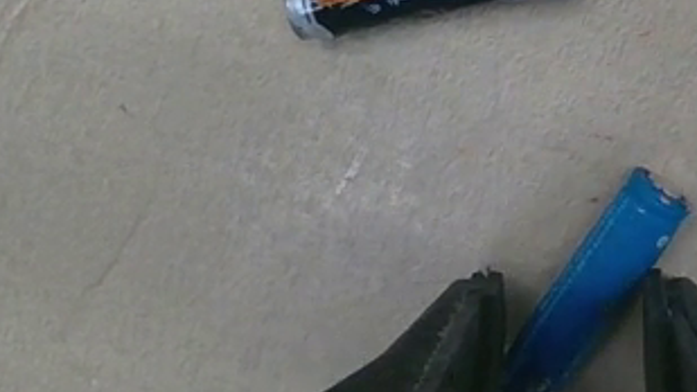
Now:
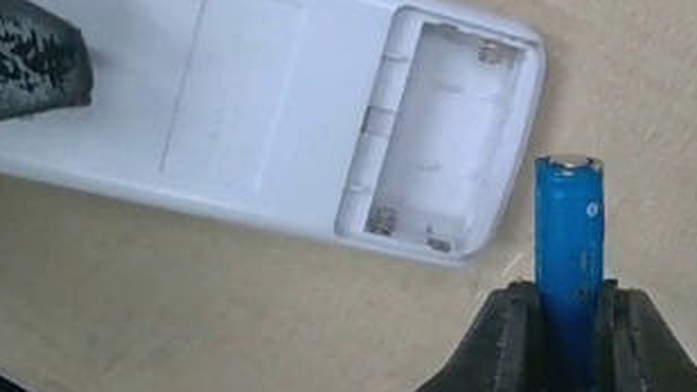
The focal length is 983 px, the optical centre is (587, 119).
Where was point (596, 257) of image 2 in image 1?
moved
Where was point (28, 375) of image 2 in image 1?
out of view
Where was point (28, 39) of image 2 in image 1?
moved
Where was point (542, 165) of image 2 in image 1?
moved
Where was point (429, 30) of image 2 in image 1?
moved
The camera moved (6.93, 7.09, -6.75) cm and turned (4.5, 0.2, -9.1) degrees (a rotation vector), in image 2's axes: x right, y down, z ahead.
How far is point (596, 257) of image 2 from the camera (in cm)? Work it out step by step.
In image 1: it moved, so can't triangulate
Depth ≈ 14.4 cm
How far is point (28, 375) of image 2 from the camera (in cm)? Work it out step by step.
In image 1: out of view, so can't triangulate
Depth ≈ 23.8 cm
